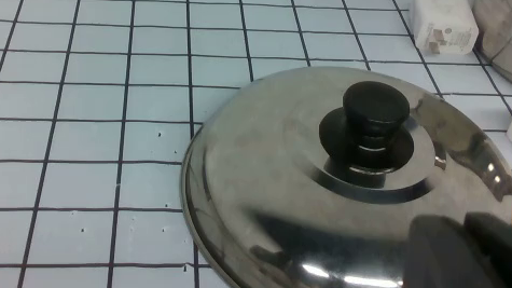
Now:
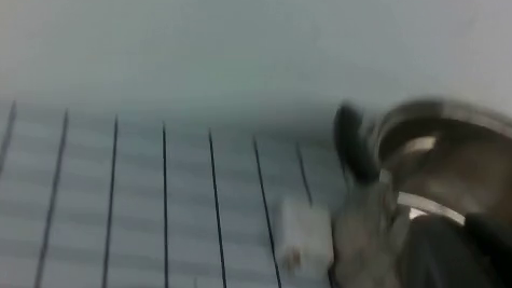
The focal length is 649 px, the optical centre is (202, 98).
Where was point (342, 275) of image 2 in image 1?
[490, 47]
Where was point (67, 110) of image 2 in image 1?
out of view
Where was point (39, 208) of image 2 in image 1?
[176, 27]
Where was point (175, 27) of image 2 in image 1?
out of view
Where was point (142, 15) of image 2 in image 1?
out of view
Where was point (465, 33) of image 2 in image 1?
out of view
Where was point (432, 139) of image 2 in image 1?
out of view
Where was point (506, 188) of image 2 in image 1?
out of view
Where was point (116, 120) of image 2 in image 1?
out of view
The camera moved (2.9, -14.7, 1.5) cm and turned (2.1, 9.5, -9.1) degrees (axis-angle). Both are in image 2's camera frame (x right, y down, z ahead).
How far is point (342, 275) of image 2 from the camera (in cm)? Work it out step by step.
Same point in image 1: (490, 47)
Lens distortion: small
Corrected for the turn = (490, 47) rotated by (-2.1, -9.5, 9.1) degrees = (371, 108)
Disparity in y = 108 - 275 = -167 px
Pixels from centre = 108 - 98 = 10 px
Depth = (focal length * move down - pixels from centre * move ahead) / disparity = (649 * (-14.7) - 10 * 1.5) / (-167) = (-9540.3 - 15) / (-167) = -9555.3 / (-167) = 57.2 cm
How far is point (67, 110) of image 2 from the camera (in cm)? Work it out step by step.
Same point in image 1: out of view, so can't triangulate
Depth ~ 67.2 cm
